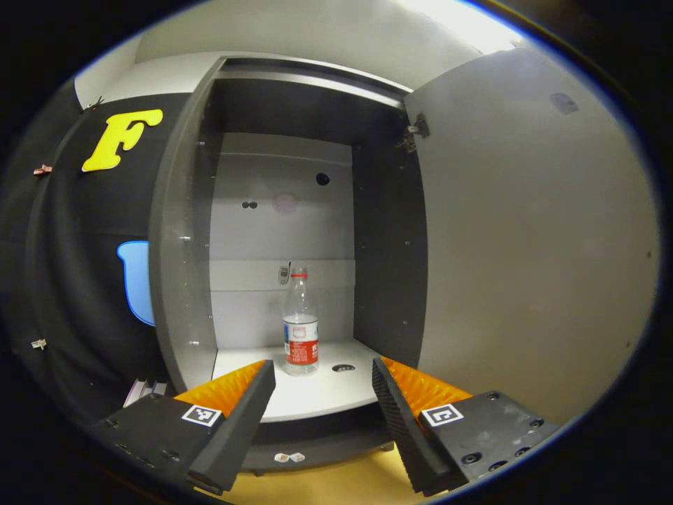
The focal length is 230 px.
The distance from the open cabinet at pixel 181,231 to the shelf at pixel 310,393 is 344 mm.
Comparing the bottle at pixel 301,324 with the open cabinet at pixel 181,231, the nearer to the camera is the open cabinet.
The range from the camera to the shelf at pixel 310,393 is 306 mm.
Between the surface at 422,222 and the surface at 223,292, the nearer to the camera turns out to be the surface at 422,222.
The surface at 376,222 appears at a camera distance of 476 mm.
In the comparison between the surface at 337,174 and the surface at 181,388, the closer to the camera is the surface at 181,388.
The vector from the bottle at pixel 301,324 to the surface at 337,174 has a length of 432 mm.
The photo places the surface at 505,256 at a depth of 204 mm.
